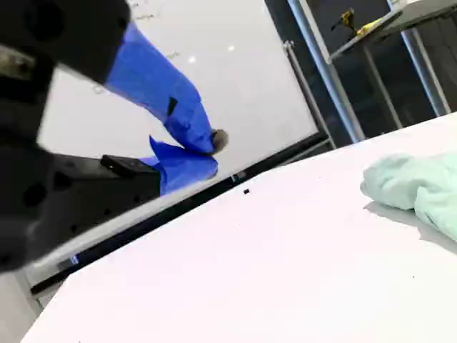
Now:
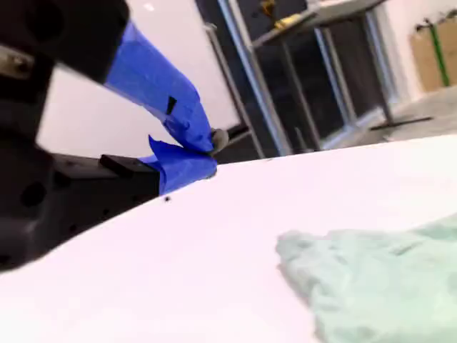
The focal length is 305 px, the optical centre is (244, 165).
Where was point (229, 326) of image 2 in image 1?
[319, 248]
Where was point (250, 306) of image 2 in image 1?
[341, 235]
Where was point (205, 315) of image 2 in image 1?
[293, 247]
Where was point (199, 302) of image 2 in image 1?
[286, 242]
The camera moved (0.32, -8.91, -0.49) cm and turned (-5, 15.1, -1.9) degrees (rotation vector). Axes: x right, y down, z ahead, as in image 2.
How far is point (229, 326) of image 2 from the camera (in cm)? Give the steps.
Same point in image 1: (319, 248)
Lens distortion: too large to triangulate
Depth by eye ≈ 24.1 cm
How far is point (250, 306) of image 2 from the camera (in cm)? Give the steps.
Same point in image 1: (341, 235)
Lens distortion: too large to triangulate
Depth by eye ≈ 25.6 cm
